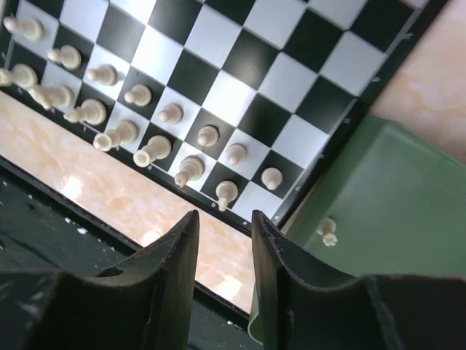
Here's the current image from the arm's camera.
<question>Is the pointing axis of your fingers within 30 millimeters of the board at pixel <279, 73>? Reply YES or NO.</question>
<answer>NO</answer>
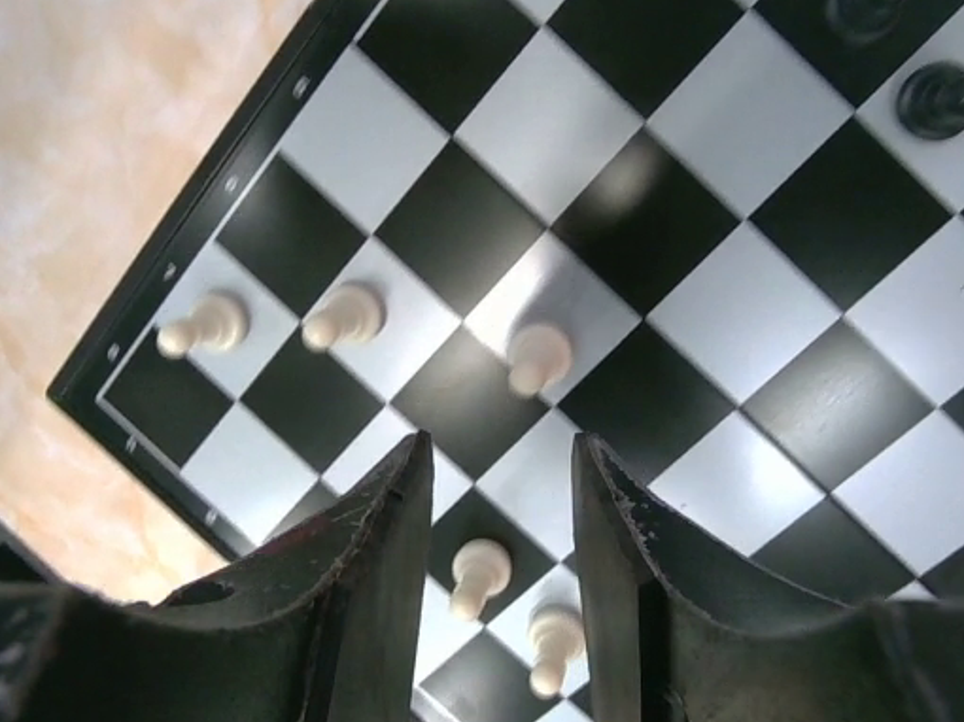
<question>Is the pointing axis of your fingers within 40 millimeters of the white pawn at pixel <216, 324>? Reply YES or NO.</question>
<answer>NO</answer>
